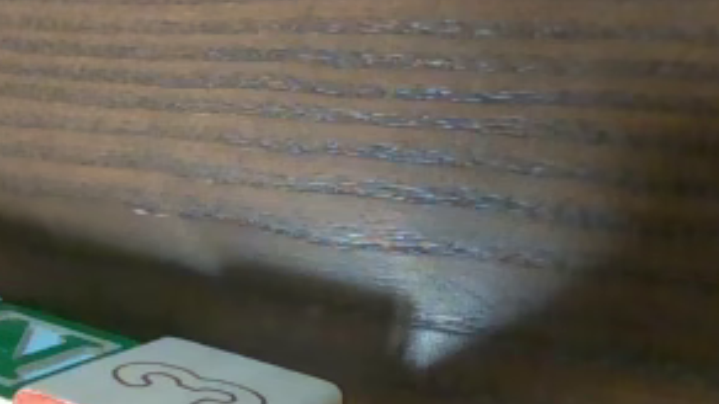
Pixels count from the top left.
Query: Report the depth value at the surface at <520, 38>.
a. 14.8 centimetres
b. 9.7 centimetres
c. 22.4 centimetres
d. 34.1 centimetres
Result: b
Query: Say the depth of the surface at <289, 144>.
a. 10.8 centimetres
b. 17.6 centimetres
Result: a
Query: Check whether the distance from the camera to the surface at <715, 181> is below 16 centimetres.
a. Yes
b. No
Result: a
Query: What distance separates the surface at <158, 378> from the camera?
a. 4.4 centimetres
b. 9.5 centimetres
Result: b
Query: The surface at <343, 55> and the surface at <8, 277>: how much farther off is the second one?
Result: 2.0 centimetres.
